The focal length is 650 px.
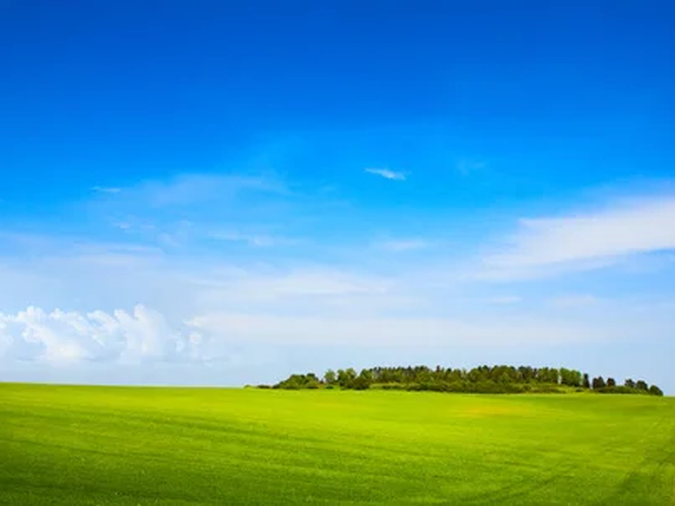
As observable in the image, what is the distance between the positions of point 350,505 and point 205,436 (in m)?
18.4

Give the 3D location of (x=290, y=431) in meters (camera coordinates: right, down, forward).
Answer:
(-3.11, 12.05, 43.90)

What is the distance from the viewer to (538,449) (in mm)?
40999

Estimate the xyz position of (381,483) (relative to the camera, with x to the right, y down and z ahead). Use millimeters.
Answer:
(1834, 9606, 26867)

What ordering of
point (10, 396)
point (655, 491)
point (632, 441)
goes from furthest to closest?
point (10, 396)
point (632, 441)
point (655, 491)

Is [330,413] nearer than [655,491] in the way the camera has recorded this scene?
No

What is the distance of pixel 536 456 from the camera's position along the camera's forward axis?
37.6 metres

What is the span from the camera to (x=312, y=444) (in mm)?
37742

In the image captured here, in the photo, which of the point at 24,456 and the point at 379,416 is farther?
the point at 379,416

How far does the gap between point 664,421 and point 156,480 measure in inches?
2462

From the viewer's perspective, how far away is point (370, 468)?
30.5 metres

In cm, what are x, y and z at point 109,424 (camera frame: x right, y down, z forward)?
(-1403, 1067, 4116)

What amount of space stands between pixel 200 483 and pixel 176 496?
91.7 inches

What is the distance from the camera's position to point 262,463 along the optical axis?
99.8ft

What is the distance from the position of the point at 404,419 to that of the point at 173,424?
25803mm

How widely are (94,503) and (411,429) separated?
33.4 metres

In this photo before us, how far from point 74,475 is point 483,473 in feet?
58.3

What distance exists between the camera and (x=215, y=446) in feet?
115

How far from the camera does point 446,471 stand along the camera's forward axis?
30439 mm

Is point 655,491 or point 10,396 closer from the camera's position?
point 655,491

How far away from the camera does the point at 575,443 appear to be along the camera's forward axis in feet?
153

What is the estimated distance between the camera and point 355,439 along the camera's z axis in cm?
4157

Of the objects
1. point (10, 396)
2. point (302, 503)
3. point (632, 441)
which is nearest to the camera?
point (302, 503)
